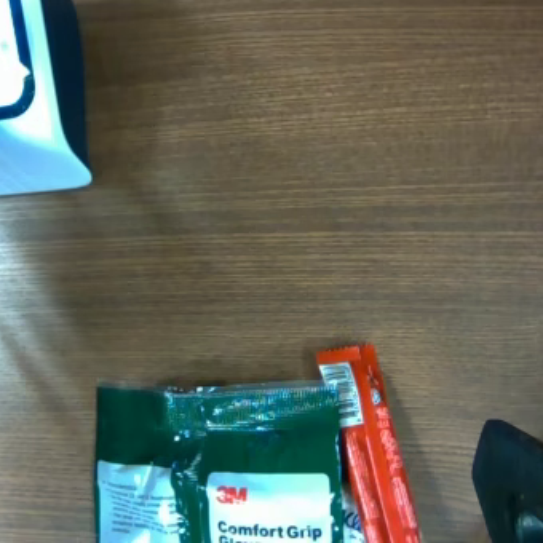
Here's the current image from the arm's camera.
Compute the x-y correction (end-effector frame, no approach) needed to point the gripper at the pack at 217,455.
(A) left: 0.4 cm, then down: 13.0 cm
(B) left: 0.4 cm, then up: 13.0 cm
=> (A)
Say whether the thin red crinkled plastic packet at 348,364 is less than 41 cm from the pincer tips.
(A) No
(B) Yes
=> (B)
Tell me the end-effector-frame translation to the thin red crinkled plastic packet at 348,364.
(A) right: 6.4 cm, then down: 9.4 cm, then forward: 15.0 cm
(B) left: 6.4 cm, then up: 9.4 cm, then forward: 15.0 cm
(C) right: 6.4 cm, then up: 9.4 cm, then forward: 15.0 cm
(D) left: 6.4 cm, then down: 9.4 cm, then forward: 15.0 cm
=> (A)
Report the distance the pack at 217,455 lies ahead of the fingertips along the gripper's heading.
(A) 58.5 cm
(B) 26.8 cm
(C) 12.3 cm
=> (C)
